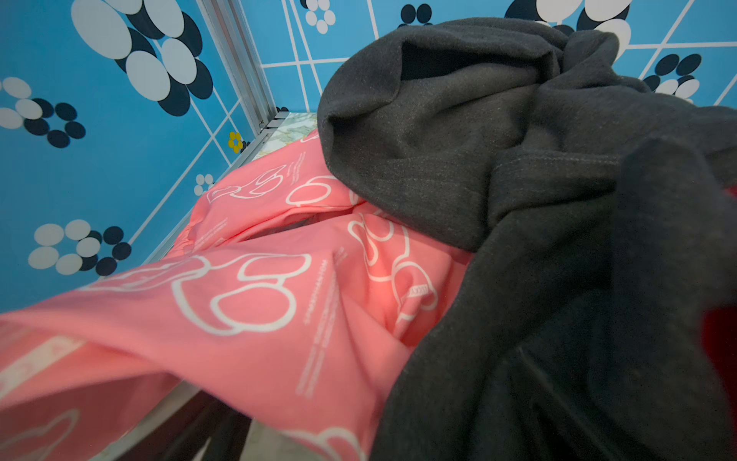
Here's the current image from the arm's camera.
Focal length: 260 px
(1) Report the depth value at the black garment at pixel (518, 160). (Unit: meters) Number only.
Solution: 0.129
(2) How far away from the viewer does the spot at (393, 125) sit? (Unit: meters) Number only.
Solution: 0.139
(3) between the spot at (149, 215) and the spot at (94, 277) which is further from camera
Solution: spot at (149, 215)
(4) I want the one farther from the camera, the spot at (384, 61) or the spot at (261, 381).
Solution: spot at (384, 61)
